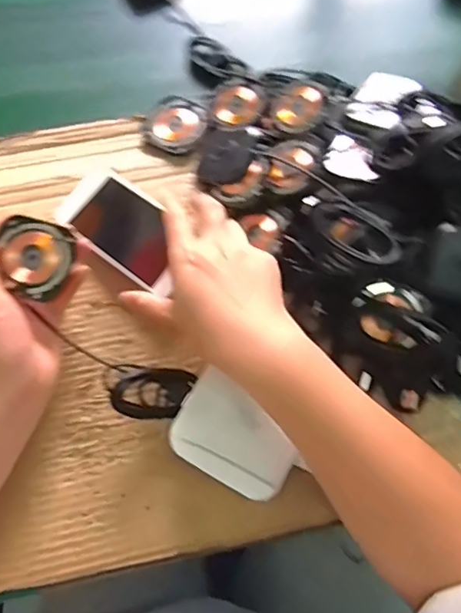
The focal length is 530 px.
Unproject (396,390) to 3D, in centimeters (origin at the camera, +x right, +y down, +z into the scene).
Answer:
(13.4, 6.7, 42.7)

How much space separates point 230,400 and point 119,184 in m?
0.22

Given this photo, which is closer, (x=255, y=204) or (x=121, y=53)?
(x=255, y=204)

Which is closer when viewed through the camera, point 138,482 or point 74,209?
point 138,482

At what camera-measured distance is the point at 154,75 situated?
55.7 cm

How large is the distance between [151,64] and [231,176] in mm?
188

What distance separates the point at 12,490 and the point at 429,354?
33.3 cm

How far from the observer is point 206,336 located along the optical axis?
1.191 feet

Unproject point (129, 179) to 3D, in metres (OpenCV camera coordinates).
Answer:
(-0.094, -0.119, 0.492)

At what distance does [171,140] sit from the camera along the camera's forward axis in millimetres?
500

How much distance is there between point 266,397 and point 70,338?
18.0 cm

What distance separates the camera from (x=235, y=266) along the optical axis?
37.5cm

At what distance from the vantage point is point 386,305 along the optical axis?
0.41 metres

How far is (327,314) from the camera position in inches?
17.64

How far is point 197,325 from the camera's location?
0.36 metres

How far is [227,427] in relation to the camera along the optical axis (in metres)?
0.40

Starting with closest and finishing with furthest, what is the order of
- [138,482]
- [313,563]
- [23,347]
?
1. [23,347]
2. [138,482]
3. [313,563]

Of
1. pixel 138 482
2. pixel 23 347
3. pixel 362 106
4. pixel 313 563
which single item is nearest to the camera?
pixel 23 347

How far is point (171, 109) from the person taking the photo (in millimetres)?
515

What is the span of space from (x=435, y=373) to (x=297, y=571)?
0.920 feet

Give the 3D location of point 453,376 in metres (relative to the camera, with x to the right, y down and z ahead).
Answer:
(0.181, 0.056, 0.429)

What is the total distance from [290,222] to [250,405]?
15.3cm

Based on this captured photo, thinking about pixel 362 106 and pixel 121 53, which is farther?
pixel 121 53
